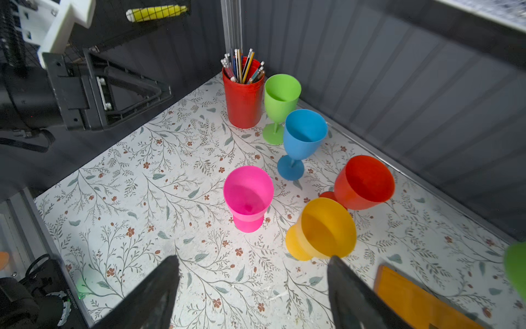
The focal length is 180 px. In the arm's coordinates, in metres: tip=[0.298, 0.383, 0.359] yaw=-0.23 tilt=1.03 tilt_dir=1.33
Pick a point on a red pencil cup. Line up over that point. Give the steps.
Red pencil cup: pixel (243, 96)
Spot straight below the gripper: (249, 280)
Offset right in the picture ≈ -0.016 m
Offset up in the picture ≈ 0.367 m
Picture right, in the arm's axes = (cos(yaw), sin(yaw)) = (cos(-0.23), sin(-0.23)) = (0.974, -0.228)
Picture up, in the arm's axes = (-sin(yaw), cos(yaw)) = (0.228, 0.974)
Move = offset right × picture right + offset up × picture up = -0.016 × (0.974, -0.228) + 0.367 × (0.228, 0.974) = (0.068, 0.361) m
New position = tip + move = (0.298, 0.383) + (0.068, 0.361) = (0.366, 0.744) m
Distance to move = √(0.068² + 0.361²) = 0.367 m
Already lined up (within 0.02 m)? 0.367 ≥ 0.02, so no
